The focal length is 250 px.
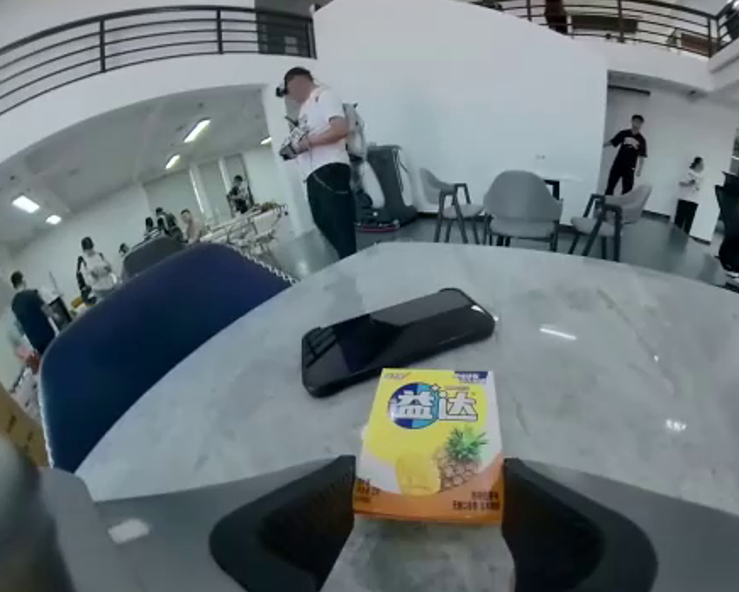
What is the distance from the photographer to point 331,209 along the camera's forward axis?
190.4cm

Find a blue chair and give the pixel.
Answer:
[150, 318]

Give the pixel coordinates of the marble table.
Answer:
(692, 404)

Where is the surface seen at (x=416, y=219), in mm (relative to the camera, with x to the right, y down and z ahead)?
(640, -1111, 3653)

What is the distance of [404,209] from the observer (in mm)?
3404

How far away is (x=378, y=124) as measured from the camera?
10.981 feet

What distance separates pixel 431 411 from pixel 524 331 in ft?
0.435

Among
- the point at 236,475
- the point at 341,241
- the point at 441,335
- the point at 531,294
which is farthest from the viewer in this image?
the point at 341,241

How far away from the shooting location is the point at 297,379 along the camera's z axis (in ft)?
0.627

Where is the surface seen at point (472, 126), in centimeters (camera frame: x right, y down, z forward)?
(108.4, -203.8, 264.0)

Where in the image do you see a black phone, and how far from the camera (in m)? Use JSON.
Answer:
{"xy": [399, 338], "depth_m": 0.193}

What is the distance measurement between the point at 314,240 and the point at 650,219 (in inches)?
231.49

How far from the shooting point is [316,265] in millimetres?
2862

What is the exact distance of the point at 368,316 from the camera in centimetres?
22.9

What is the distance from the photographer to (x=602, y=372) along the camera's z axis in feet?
0.399

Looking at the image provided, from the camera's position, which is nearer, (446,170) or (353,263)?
(353,263)

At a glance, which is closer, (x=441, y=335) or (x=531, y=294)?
(x=441, y=335)

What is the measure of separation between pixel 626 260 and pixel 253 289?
296.1 centimetres

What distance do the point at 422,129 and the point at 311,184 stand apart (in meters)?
2.057

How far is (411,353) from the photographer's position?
17.6 cm
